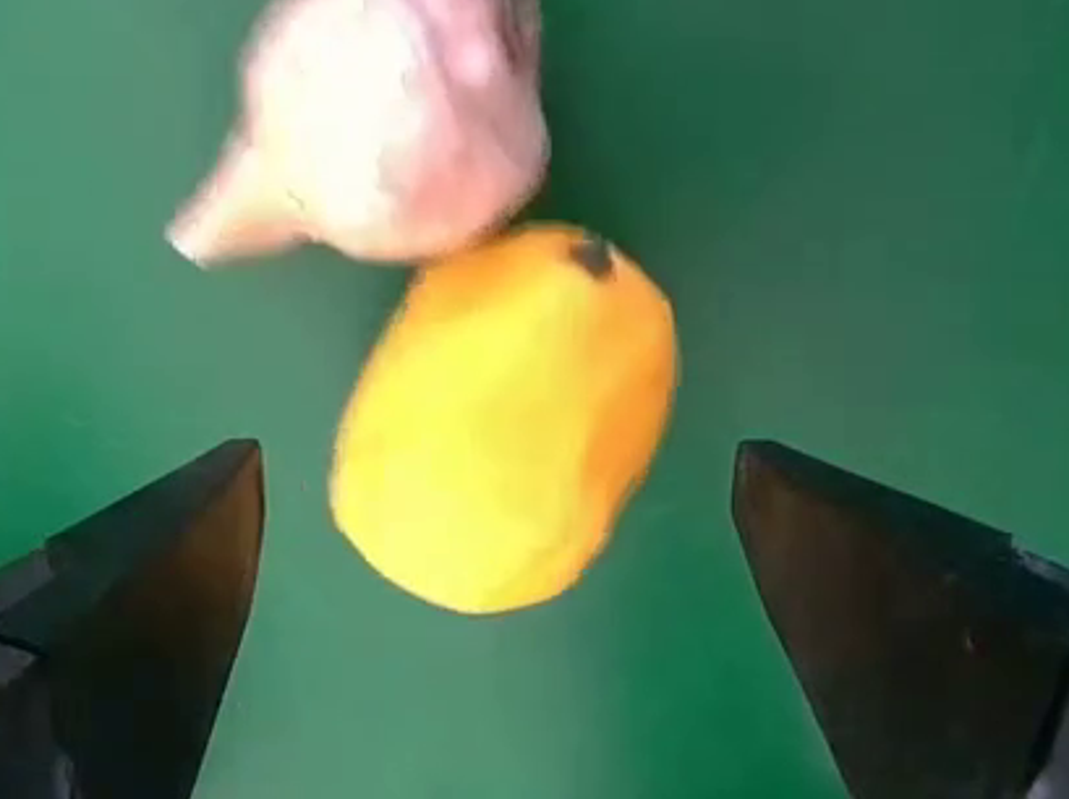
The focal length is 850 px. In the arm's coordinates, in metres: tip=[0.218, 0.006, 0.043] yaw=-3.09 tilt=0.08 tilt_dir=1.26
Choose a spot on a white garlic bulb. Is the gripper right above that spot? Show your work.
White garlic bulb: at (375, 113)
Spot straight below the gripper: (508, 460)
Gap right in the picture ≈ -0.018 m
Gap up in the picture ≈ 0.045 m
Picture right, in the arm's axes = (cos(yaw), sin(yaw)) = (cos(-3.09), sin(-3.09)) = (-0.999, -0.052)
Picture up, in the arm's axes = (-sin(yaw), cos(yaw)) = (0.052, -0.999)
Move = gap right × picture right + gap up × picture up = -0.018 × (-0.999, -0.052) + 0.045 × (0.052, -0.999) = (0.020, -0.044) m
Goal = tip + move = (0.218, 0.006) + (0.020, -0.044) = (0.238, -0.038) m
Distance to move = √(0.020² + (-0.044)²) = 0.048 m
Lined up (within 0.02 m)? 0.048 ≥ 0.02, so no
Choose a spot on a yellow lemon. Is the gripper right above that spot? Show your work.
Yellow lemon: at (505, 419)
Spot straight below the gripper: (508, 460)
Gap right in the picture ≈ -0.001 m
Gap up in the picture ≈ 0.006 m
Picture right, in the arm's axes = (cos(yaw), sin(yaw)) = (cos(-3.09), sin(-3.09)) = (-0.999, -0.052)
Picture up, in the arm's axes = (-sin(yaw), cos(yaw)) = (0.052, -0.999)
Move = gap right × picture right + gap up × picture up = -0.001 × (-0.999, -0.052) + 0.006 × (0.052, -0.999) = (0.001, -0.006) m
Goal = tip + move = (0.218, 0.006) + (0.001, -0.006) = (0.219, 0.000) m
Distance to move = √(0.001² + (-0.006)²) = 0.006 m
Lined up (within 0.02 m)? 0.006 < 0.02, so yes
